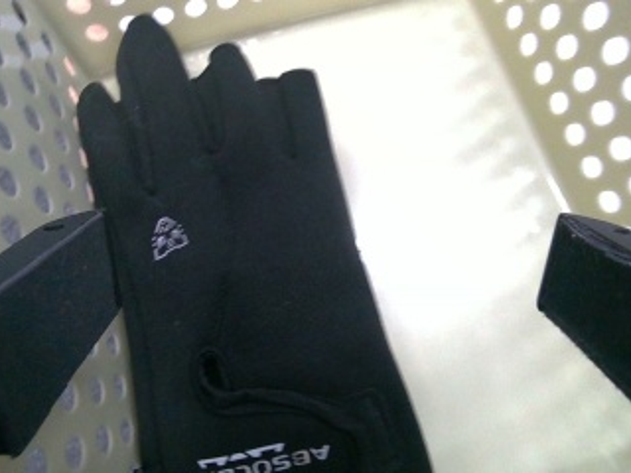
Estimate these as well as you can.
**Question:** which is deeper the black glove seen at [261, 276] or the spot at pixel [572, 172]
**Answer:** spot at pixel [572, 172]

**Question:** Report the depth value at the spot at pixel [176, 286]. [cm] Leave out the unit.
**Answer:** 14.1

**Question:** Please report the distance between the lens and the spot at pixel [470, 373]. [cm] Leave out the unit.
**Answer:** 16.6

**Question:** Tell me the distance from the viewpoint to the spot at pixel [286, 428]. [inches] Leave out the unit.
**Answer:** 5.0

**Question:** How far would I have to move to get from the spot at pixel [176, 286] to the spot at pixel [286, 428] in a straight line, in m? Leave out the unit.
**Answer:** 0.057

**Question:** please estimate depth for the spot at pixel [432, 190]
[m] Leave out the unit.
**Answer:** 0.186

